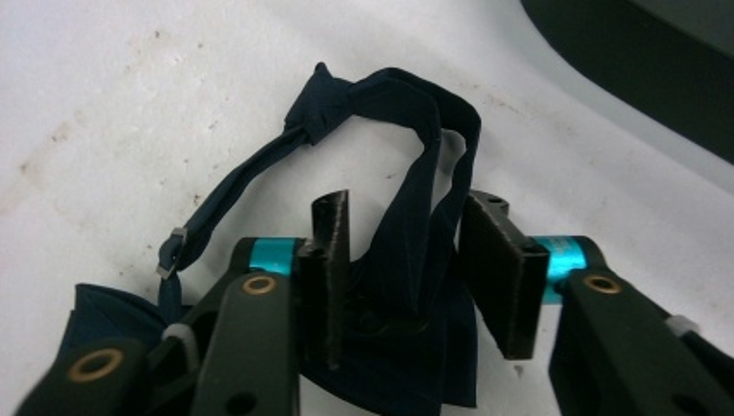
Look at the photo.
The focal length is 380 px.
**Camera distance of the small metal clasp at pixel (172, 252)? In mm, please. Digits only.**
97

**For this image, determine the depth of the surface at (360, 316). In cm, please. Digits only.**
8.8

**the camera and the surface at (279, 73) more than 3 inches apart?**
yes

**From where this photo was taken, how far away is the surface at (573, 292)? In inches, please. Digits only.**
2.4

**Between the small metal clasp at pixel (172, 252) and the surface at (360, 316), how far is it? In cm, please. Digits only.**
5.1

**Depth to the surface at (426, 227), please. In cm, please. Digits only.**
8.8

